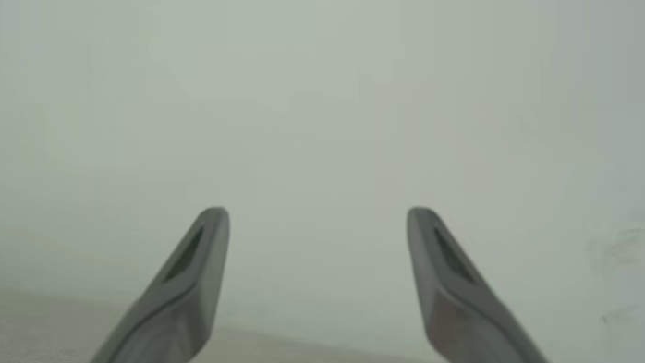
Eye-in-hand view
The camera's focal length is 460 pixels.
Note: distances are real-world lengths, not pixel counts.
**Question:** The spot at pixel [313, 276] to the spot at pixel [273, 298], how far?
**Answer:** 7.1 cm

**Question:** Depth estimate for the spot at pixel [126, 13], please.
**Answer:** 60.8 cm

**Question:** Check whether the distance from the camera to the spot at pixel [253, 124] exceeds 100 cm.
**Answer:** no

**Question:** What's the distance to the spot at pixel [313, 276] from the camera position?
**Answer:** 64.4 cm

